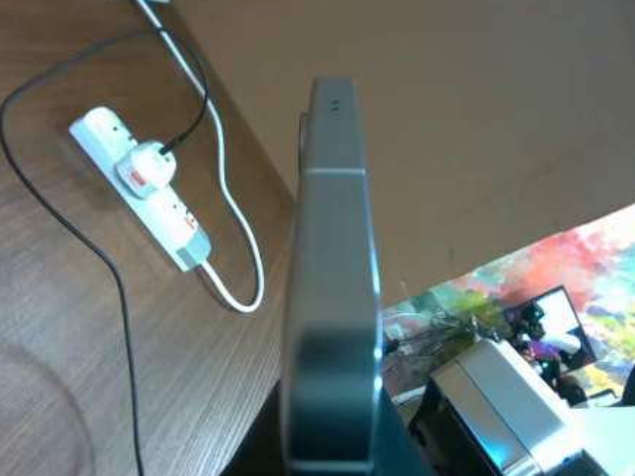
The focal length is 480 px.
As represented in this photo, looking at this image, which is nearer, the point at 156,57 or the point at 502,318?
the point at 156,57

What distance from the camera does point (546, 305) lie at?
2326 millimetres

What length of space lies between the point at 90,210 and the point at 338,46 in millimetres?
541

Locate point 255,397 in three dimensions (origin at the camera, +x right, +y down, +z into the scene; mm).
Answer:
(-75, 196, 588)

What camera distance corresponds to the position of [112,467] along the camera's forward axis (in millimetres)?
386

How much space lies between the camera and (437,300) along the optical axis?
2538mm

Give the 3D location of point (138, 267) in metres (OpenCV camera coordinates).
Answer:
(-0.189, 0.031, 0.507)

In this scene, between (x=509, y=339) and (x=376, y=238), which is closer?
(x=376, y=238)

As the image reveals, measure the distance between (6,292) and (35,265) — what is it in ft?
0.12

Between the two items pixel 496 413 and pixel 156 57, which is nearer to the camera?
pixel 496 413

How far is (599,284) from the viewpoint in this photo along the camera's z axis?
7.793 ft

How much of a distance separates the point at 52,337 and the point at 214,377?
19.6 cm

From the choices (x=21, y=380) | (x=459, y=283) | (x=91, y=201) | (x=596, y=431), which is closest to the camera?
(x=596, y=431)

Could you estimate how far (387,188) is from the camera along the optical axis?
921mm

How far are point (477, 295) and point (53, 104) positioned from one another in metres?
2.33

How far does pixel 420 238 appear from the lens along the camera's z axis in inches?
37.50

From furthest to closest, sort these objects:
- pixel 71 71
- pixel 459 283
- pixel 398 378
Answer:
pixel 398 378, pixel 459 283, pixel 71 71

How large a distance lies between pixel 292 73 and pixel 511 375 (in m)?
0.81

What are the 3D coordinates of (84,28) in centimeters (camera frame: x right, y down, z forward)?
(-29.3, -26.4, 59.7)

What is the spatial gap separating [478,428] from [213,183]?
24.49 inches

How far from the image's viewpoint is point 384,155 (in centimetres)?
89.6

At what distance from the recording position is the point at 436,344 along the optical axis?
102.96 inches

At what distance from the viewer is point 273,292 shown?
735 mm
